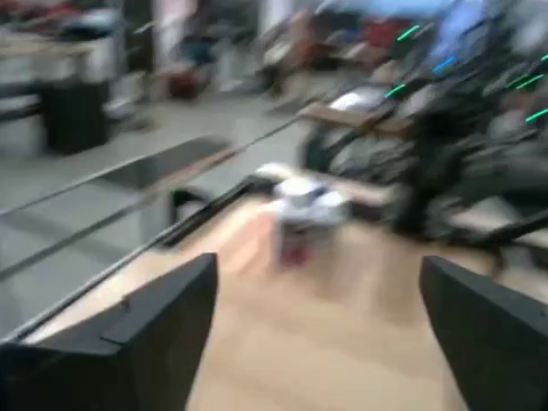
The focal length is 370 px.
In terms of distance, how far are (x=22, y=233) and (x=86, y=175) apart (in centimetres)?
84.0

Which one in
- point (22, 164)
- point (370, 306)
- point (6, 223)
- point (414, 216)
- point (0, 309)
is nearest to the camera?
point (370, 306)

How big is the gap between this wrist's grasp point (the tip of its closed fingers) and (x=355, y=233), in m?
0.605

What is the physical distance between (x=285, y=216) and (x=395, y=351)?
0.235m

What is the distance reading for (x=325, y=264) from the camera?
1.960 ft

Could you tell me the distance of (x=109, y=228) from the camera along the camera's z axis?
7.257ft

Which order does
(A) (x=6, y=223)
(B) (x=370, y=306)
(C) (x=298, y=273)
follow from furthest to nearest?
(A) (x=6, y=223) → (C) (x=298, y=273) → (B) (x=370, y=306)

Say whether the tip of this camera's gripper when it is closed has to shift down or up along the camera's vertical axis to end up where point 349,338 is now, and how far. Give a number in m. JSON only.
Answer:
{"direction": "down", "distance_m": 0.126}

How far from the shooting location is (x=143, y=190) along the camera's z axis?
2.683 m

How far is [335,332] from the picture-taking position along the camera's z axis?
0.405m

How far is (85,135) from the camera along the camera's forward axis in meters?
3.125

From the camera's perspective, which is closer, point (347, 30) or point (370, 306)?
point (370, 306)

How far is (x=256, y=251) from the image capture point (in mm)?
614

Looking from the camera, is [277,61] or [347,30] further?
[277,61]

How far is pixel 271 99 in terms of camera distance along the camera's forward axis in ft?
16.931

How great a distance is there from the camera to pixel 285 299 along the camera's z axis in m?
0.447

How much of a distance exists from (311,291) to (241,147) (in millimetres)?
3206

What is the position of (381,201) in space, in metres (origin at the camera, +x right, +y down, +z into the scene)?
(0.240, -0.009, 0.809)

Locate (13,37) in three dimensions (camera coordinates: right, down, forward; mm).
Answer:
(-2162, -1399, 3170)

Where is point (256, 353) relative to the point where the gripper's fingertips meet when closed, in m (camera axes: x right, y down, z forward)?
(-0.033, 0.129, 0.264)

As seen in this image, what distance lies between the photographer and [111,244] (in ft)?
6.780

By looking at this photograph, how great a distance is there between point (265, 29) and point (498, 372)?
5.310m

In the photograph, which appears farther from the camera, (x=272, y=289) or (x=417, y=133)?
(x=417, y=133)

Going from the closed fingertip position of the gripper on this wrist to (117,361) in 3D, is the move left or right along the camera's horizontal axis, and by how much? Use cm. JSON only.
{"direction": "left", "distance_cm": 4.0}

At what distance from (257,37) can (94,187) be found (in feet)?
10.537

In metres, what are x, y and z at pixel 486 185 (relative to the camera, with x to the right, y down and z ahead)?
(0.297, -0.028, 0.497)

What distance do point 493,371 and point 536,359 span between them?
0.043ft
